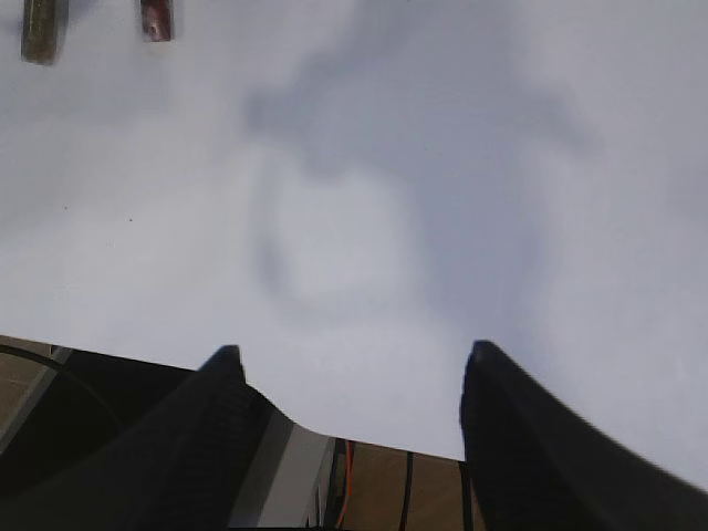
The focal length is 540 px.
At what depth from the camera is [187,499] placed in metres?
0.08

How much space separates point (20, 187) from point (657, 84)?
1.167ft

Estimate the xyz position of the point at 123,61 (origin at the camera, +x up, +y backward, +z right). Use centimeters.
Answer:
(10.0, -29.9, -12.7)

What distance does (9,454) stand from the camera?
56.1 centimetres

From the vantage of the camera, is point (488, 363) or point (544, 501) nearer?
point (544, 501)

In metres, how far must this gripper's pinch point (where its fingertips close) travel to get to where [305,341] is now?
0.20

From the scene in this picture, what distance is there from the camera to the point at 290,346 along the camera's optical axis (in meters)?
0.32

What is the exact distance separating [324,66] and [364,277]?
118mm

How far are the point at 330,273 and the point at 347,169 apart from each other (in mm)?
60

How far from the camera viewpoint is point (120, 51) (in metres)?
0.30

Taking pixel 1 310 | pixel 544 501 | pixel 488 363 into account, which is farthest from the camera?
pixel 1 310

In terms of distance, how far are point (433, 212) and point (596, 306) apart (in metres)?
0.11

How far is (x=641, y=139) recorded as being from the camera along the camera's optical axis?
296mm

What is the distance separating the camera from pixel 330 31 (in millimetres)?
293

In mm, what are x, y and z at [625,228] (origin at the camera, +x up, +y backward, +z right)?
(9, -303, 149)

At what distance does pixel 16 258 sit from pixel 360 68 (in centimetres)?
22.5

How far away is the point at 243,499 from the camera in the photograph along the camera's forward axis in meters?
0.64

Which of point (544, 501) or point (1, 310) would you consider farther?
point (1, 310)

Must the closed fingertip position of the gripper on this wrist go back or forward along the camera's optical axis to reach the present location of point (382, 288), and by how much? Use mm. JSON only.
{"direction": "forward", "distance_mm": 191}

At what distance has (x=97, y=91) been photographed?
0.30 metres

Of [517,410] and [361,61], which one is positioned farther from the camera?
[361,61]

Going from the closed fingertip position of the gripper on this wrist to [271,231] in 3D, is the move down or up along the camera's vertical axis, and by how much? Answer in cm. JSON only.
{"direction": "up", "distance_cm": 3.3}

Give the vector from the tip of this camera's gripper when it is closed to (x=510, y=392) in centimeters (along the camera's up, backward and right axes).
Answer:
(0.0, 2.8, 2.7)

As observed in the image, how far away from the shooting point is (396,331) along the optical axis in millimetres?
315

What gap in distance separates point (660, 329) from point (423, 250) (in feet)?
0.47

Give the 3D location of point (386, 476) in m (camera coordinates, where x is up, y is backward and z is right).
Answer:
(-0.445, -1.049, 0.058)

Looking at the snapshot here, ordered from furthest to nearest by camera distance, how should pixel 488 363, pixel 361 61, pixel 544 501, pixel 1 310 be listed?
pixel 1 310
pixel 361 61
pixel 488 363
pixel 544 501
